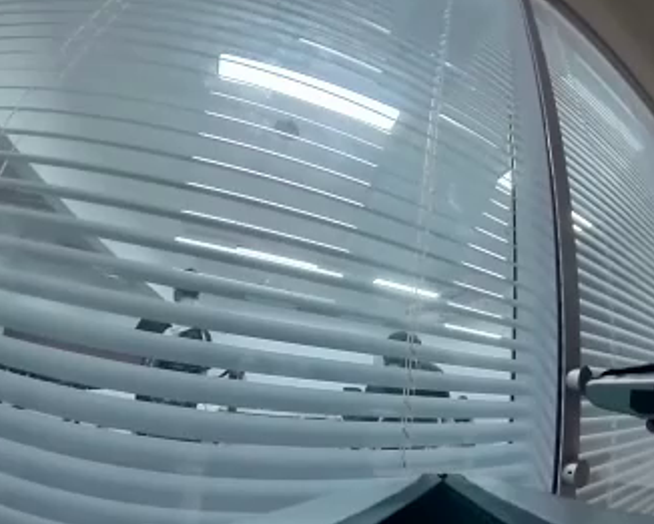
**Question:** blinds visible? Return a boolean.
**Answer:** true

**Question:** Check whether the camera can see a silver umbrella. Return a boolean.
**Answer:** false

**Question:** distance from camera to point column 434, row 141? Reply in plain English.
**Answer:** From the viewpoint of this photo, point column 434, row 141 is 0.288 m away.

